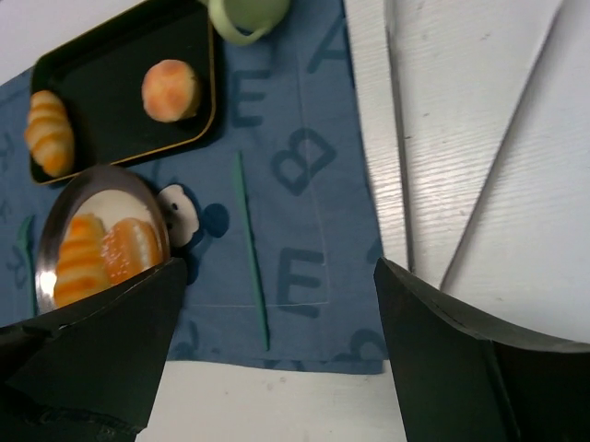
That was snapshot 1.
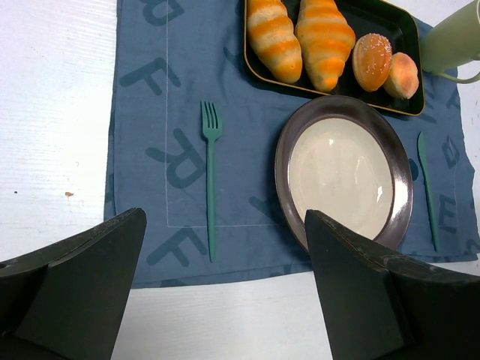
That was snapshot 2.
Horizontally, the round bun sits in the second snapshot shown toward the right.
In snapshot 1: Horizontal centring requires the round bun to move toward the right.
